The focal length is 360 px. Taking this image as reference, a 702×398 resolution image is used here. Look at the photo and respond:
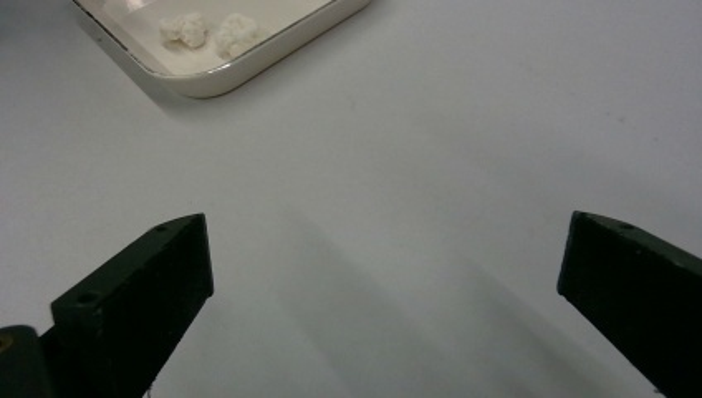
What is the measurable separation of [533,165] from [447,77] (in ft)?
0.20

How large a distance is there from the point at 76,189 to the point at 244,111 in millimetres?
78

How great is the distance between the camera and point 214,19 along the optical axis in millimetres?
211

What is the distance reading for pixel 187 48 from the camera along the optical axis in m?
0.20

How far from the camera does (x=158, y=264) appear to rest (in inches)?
2.71

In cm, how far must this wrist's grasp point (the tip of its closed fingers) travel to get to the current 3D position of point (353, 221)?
2.4

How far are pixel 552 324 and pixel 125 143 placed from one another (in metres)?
0.19

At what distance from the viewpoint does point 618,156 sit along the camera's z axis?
144 millimetres

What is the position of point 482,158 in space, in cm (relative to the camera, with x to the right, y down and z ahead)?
(5.4, -1.6, 14.7)

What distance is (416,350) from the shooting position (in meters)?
0.11

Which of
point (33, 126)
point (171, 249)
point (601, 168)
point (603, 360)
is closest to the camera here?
point (171, 249)

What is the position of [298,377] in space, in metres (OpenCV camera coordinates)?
(-0.015, 0.054, 0.108)

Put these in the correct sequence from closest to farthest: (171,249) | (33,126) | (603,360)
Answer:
(171,249), (603,360), (33,126)

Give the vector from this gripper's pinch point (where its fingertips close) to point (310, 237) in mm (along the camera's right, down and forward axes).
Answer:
(-24, 8, 21)

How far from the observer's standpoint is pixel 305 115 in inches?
6.58

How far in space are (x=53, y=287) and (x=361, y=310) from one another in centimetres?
11.1

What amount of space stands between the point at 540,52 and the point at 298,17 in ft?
0.43

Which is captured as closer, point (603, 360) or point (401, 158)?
point (603, 360)

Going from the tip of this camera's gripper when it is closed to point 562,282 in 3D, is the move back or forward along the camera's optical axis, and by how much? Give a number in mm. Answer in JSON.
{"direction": "back", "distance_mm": 25}

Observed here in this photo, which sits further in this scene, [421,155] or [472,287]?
[421,155]

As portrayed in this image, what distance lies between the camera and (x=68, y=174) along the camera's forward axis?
15.7 cm

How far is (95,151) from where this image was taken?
0.16 metres

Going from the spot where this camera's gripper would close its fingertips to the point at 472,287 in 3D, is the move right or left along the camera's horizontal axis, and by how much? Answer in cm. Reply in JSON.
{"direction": "right", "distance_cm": 3.2}

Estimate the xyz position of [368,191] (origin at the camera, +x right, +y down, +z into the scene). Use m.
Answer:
(0.007, -0.003, 0.142)

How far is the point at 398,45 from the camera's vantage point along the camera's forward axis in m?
0.19

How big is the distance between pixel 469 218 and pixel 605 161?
6.3cm

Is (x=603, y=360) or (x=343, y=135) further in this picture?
(x=343, y=135)
